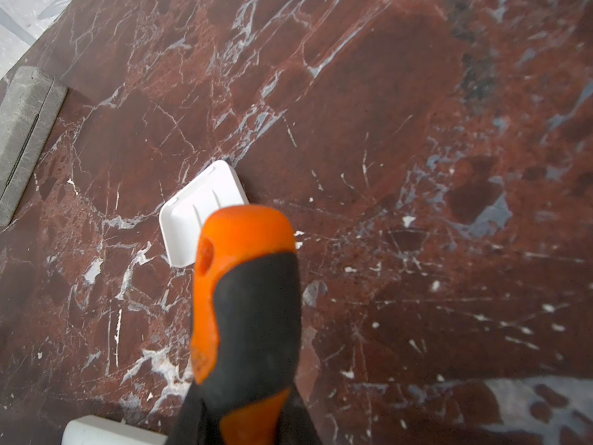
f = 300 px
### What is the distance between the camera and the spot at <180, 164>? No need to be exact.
19 centimetres

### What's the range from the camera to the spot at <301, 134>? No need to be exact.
16 centimetres

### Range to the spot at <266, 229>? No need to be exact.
6 centimetres

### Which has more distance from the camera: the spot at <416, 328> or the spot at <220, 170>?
the spot at <220, 170>

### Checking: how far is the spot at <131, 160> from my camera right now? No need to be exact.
22 centimetres

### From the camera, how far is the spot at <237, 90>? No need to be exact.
19 centimetres

